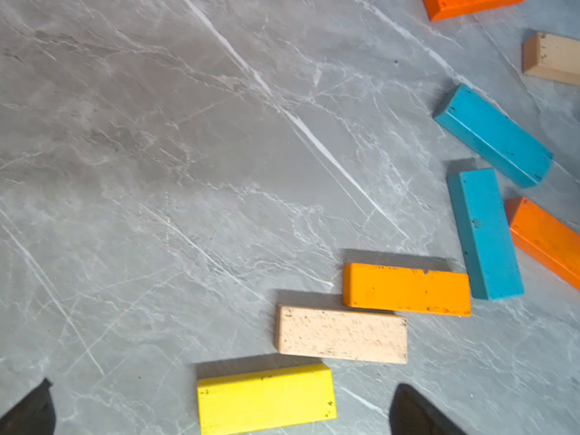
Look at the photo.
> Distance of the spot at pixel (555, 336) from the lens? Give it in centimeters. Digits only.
30.3
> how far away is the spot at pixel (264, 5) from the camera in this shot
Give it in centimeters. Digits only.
27.8
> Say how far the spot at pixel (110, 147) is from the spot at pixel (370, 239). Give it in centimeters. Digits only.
20.2
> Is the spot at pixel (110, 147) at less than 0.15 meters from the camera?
No.
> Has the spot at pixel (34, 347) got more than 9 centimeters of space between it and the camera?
Yes.
